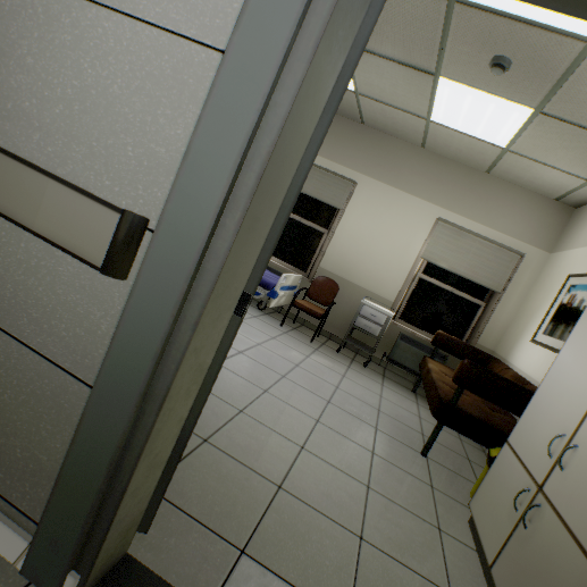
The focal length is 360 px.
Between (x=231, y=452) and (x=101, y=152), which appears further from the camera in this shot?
(x=231, y=452)

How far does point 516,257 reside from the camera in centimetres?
512

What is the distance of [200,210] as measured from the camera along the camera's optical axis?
3.08 ft

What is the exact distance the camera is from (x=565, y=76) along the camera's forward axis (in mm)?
2784

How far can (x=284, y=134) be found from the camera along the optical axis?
3.02ft

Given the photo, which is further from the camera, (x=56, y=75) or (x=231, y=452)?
(x=231, y=452)

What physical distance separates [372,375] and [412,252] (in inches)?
78.8

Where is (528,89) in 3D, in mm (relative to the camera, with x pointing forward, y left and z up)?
(3107, -2057, 1782)

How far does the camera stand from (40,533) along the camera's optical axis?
3.65 feet

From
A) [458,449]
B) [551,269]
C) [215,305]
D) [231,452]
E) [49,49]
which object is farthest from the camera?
[551,269]

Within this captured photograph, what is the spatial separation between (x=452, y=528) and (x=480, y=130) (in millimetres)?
4057

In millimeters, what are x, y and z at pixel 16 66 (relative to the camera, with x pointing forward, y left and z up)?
(1120, 807, 663)

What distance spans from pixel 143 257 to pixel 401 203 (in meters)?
5.19

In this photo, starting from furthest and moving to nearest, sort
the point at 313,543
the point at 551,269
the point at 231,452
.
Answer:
the point at 551,269 > the point at 231,452 > the point at 313,543

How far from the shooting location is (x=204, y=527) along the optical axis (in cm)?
156

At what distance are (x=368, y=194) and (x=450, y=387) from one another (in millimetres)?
3258

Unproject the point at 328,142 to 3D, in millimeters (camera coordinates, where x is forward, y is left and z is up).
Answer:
(5886, -582, 2430)

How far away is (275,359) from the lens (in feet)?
12.9

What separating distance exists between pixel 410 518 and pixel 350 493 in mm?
423

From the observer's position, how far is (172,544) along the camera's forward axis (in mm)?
1425

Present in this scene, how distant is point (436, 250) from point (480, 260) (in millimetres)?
646

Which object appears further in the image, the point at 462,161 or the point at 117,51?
the point at 462,161

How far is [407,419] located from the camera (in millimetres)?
3903
